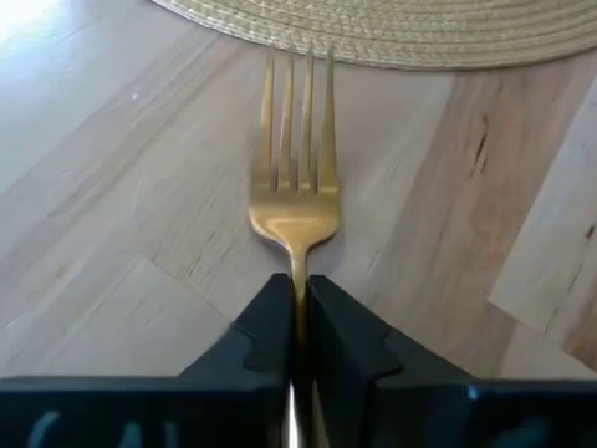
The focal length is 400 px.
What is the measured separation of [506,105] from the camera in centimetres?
15.6

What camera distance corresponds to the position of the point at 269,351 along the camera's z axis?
0.065 m

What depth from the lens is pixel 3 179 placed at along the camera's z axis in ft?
0.382

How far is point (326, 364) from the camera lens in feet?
0.269

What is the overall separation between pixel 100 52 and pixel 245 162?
68 millimetres

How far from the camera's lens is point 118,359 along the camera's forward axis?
103 mm

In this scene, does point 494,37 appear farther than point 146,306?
Yes

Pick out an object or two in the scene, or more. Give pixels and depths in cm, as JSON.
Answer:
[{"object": "gold fork", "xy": [295, 187], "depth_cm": 12.8}]

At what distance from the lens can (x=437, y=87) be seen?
0.154m

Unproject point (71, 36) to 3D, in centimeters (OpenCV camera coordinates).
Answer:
(-8.2, -6.8, 14.0)

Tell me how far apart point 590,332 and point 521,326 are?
0.022 m

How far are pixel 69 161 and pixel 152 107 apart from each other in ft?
0.106

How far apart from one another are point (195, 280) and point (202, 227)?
1.7cm

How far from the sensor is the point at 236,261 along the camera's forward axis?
11.8cm

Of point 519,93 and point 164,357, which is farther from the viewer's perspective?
point 519,93

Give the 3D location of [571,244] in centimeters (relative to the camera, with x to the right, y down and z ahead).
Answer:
(8.9, 0.7, 13.7)

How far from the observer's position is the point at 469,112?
0.499ft

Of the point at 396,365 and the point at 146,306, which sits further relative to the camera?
the point at 146,306
